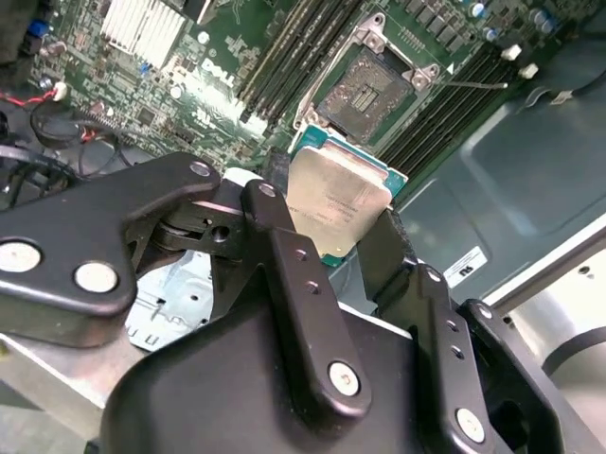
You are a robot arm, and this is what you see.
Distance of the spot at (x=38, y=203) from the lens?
6.7 centimetres
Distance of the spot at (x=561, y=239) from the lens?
19.1 centimetres
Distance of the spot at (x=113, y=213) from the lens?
7.5 centimetres
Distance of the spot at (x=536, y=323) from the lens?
37.3 centimetres
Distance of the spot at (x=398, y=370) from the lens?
8.0 centimetres
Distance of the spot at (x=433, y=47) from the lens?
27.0 centimetres
